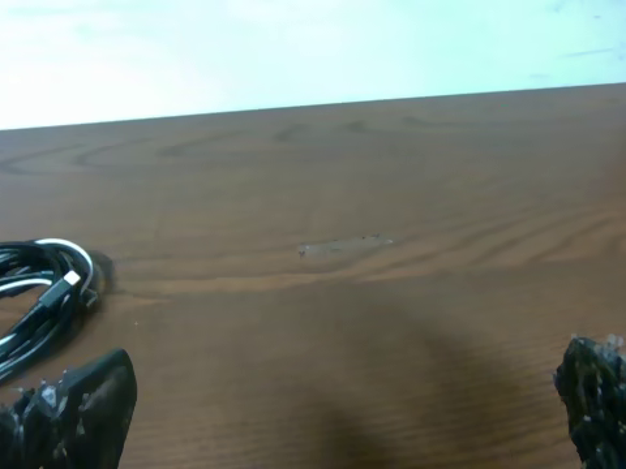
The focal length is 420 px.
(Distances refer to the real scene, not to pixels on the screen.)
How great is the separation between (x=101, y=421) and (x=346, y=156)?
0.423 meters

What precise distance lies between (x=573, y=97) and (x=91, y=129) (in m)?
0.669

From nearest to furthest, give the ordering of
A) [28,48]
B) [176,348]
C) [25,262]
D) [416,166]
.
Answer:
[176,348]
[25,262]
[416,166]
[28,48]

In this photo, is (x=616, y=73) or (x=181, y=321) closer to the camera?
(x=181, y=321)

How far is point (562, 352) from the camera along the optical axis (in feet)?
0.881

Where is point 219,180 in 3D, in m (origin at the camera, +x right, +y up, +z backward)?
(-0.099, 0.058, -0.459)

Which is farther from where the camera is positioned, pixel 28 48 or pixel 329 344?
pixel 28 48

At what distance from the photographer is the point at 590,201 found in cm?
39.0

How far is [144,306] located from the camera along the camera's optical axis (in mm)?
326

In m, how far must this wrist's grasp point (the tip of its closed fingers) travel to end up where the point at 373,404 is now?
0.174

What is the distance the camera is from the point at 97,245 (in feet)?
1.268

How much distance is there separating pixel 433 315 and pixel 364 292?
5.4 centimetres

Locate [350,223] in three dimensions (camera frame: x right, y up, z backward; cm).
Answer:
(3.5, 1.0, -38.7)

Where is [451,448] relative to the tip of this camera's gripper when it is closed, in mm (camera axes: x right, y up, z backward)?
(71, -84, -134)

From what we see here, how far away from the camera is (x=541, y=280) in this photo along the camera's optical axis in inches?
12.48

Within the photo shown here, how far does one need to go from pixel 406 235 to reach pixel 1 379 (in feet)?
1.017

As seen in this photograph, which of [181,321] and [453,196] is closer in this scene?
[181,321]

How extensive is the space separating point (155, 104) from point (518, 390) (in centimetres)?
55.1

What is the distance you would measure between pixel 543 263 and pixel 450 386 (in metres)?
0.145

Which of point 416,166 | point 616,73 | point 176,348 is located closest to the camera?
point 176,348

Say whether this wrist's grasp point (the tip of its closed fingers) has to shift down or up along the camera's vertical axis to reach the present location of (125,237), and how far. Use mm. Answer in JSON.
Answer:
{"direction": "up", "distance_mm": 31}

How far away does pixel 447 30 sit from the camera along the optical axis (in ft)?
1.807

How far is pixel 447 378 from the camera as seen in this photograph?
0.261 m

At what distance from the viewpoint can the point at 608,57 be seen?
0.585 meters

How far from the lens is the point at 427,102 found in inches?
23.27

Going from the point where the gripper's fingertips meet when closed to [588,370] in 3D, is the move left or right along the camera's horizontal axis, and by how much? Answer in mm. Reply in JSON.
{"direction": "right", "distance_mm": 50}

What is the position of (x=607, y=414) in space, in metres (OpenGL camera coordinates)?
(0.056, -0.035, -0.077)
